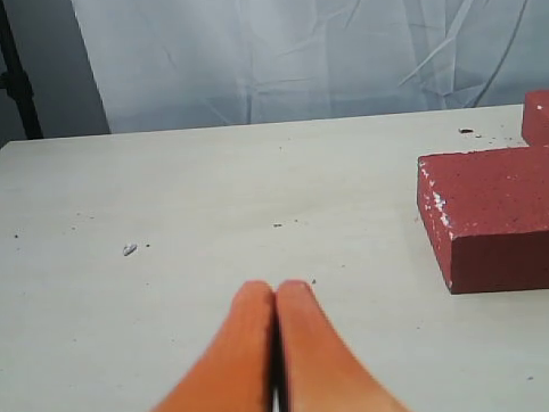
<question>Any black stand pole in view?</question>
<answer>yes</answer>
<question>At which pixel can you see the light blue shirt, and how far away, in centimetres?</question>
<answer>There isn't a light blue shirt in this view.</answer>
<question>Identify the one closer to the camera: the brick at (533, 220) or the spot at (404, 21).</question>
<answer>the brick at (533, 220)</answer>
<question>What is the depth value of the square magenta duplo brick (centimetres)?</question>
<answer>I'd need a view that shows the square magenta duplo brick, and this one doesn't.</answer>
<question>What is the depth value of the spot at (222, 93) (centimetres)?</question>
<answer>72.4 centimeters</answer>
